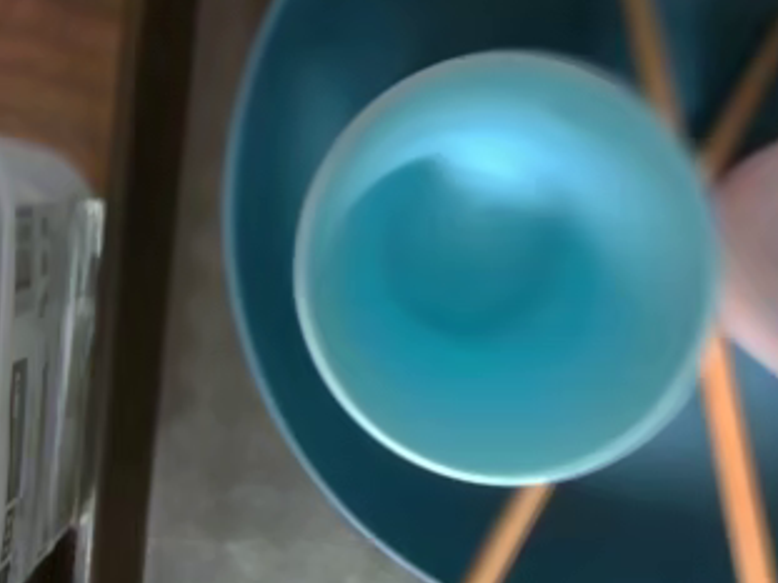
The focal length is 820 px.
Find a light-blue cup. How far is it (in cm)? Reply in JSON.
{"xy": [509, 261], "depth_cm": 22.4}
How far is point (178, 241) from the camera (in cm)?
22.3
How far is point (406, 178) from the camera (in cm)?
21.8
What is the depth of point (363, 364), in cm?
16.1
